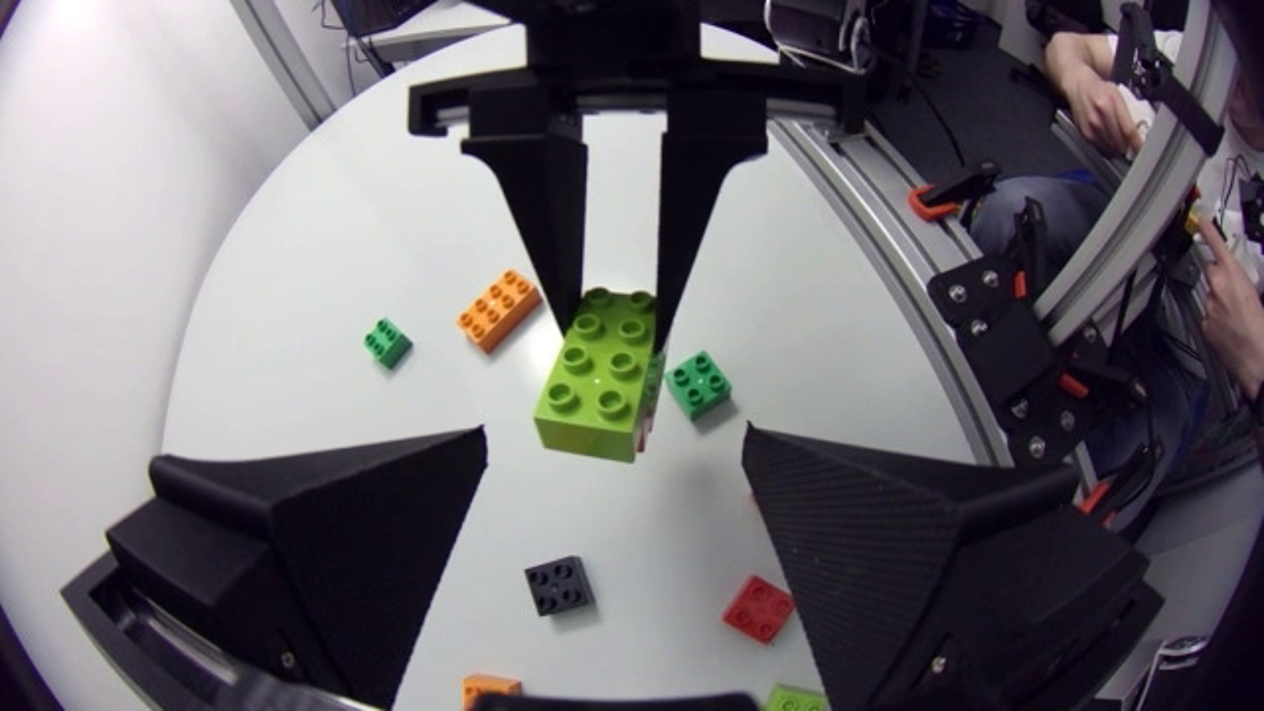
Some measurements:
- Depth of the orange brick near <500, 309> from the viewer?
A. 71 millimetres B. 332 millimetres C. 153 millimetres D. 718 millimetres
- B
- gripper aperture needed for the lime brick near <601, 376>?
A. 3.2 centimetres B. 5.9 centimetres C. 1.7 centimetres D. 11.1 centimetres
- A
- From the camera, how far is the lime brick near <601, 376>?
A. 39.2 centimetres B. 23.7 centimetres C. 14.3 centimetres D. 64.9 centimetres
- C
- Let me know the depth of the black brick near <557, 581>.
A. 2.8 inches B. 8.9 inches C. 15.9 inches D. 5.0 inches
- B
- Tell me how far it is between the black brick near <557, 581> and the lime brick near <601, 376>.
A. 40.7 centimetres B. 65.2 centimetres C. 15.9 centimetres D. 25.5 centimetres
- C
